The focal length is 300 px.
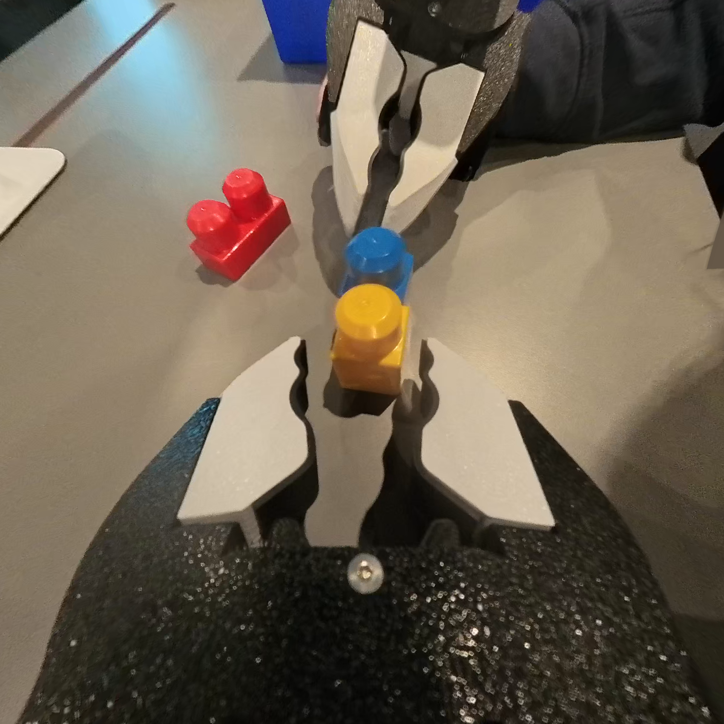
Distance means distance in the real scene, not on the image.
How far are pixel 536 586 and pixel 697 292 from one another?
0.219m

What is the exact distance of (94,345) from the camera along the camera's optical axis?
0.193 m

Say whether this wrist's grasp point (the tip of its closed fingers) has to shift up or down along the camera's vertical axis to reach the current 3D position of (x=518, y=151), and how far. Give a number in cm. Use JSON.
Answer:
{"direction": "up", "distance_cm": 15.8}

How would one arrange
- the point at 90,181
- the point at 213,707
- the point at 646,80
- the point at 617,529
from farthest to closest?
1. the point at 90,181
2. the point at 646,80
3. the point at 617,529
4. the point at 213,707

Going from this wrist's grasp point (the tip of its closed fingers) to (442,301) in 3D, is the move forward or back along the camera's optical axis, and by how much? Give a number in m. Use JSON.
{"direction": "forward", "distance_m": 0.043}

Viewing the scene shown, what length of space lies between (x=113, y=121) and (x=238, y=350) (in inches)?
12.75

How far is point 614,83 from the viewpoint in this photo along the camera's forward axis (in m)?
0.213

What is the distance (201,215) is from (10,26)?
0.860m

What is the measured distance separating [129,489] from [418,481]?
6.6cm

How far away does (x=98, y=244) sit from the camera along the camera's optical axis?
0.234m

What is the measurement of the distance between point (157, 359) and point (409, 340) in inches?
6.01

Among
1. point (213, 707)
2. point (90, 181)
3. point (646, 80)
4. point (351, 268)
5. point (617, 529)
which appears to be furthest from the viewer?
point (90, 181)

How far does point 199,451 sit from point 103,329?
0.184m

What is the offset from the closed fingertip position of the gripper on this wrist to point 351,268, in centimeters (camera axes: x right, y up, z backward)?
(-0.5, 3.3, 0.6)

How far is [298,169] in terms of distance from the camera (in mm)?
253

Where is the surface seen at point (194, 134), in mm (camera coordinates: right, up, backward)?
(-160, 216, -289)

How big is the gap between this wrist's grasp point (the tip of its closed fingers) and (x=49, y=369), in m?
0.199

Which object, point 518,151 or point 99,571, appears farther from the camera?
point 518,151

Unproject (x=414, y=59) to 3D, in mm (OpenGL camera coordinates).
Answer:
(28, 159, -160)

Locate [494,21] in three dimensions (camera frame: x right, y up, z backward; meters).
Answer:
(0.061, 0.158, -0.141)

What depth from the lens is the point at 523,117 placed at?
22.4 centimetres

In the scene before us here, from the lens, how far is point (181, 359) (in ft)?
0.603

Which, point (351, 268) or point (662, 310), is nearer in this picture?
point (351, 268)

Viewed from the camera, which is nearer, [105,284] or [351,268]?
[351,268]

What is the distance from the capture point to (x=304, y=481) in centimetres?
7.1

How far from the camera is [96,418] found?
0.172 metres

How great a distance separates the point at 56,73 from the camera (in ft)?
1.208
